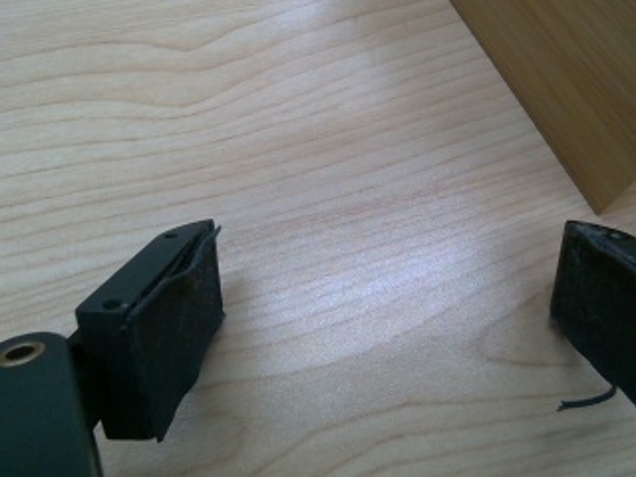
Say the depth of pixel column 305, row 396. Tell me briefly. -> Its depth is about 95 mm.
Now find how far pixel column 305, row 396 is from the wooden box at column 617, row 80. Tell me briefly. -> It's about 98 mm.
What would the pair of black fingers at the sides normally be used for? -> Gripping and picking up objects
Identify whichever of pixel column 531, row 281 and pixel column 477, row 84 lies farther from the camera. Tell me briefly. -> Pixel column 477, row 84, I'd say.
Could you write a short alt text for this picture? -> Two black gripper fingers hover open over a light wood-grain surface, with a brown object in the top corner.
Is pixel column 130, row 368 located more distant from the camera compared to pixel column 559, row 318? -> nope
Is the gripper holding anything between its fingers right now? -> No, nothing
